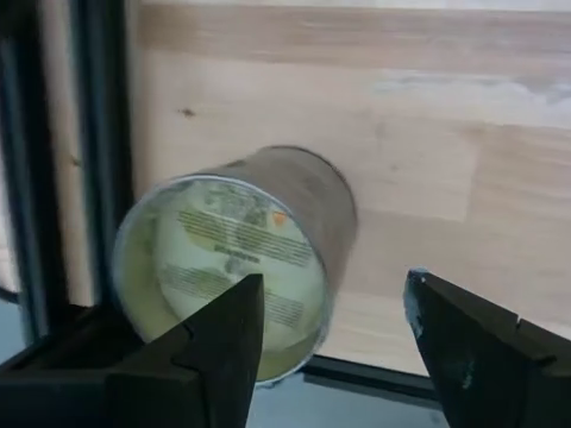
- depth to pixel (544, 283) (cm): 19
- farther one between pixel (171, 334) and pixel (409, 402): pixel (409, 402)
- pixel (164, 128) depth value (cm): 23
